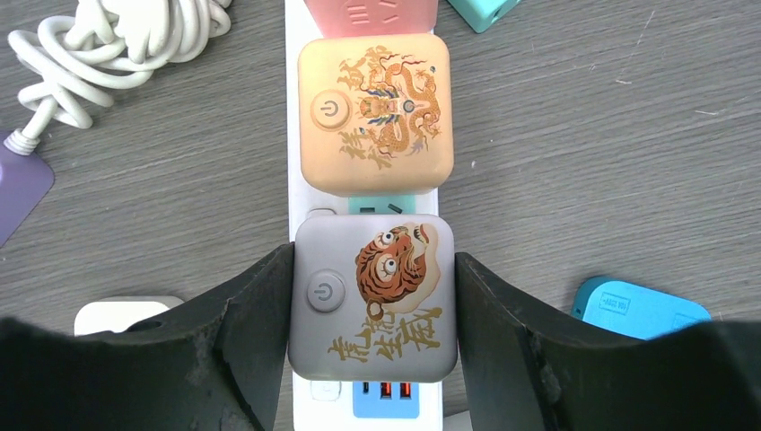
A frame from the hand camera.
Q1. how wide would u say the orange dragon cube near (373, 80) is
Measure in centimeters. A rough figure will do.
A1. 6 cm or so.

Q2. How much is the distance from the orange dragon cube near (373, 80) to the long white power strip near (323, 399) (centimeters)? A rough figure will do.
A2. Just about 16 cm.

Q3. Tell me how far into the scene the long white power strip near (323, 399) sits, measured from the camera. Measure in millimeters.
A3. About 201 mm from the camera.

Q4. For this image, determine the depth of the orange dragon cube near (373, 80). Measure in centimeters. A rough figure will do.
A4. 14 cm from the camera.

